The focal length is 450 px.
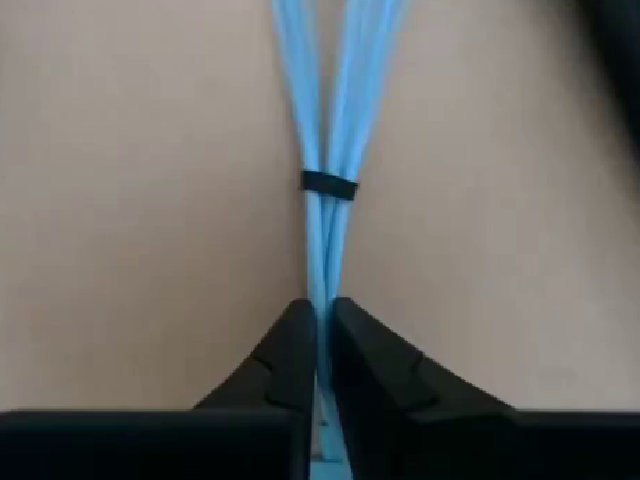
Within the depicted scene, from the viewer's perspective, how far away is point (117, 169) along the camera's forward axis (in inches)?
3.96

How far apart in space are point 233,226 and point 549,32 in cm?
9.8

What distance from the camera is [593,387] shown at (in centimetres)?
13.8

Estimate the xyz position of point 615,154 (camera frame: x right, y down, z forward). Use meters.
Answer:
(0.082, -0.024, 0.133)

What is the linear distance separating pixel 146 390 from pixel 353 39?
10.0 cm

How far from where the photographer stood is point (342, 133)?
111mm

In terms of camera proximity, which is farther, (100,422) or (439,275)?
(439,275)

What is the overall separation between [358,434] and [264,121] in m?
0.072

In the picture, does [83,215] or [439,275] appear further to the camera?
[439,275]

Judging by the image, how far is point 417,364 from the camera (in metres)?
0.073

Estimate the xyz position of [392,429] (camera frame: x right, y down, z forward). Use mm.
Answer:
(10, 26, 63)

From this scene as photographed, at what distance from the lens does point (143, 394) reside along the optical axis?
10.7 cm

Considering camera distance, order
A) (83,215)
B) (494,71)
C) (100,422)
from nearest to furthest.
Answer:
(100,422)
(83,215)
(494,71)

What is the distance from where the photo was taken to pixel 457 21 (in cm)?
11.8

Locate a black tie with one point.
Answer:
(329,185)

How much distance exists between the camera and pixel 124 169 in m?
0.101

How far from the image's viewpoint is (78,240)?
0.100 metres

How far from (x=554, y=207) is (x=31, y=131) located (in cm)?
13.5
